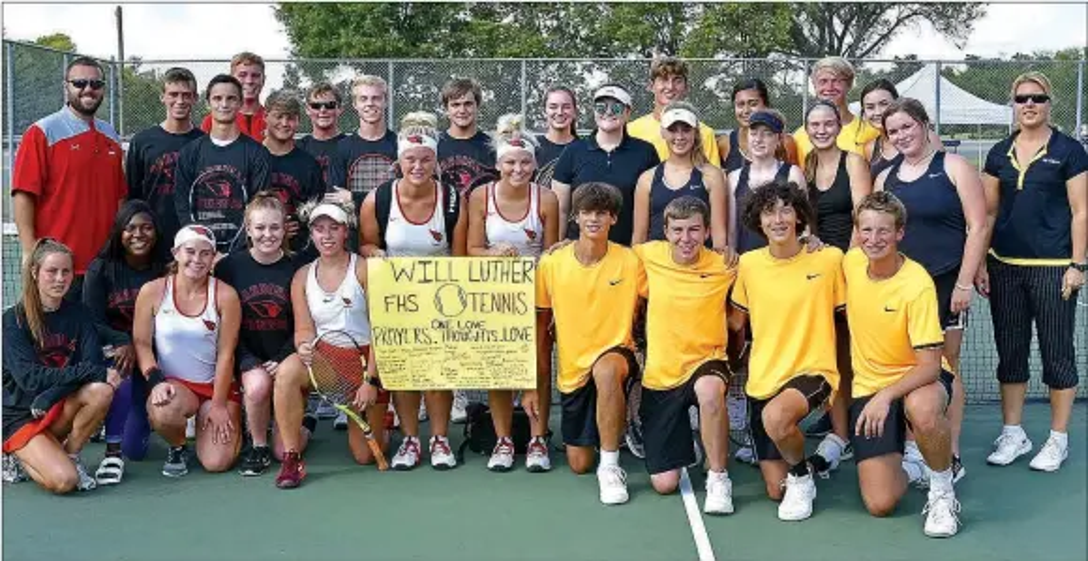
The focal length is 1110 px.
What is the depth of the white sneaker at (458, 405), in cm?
684.8
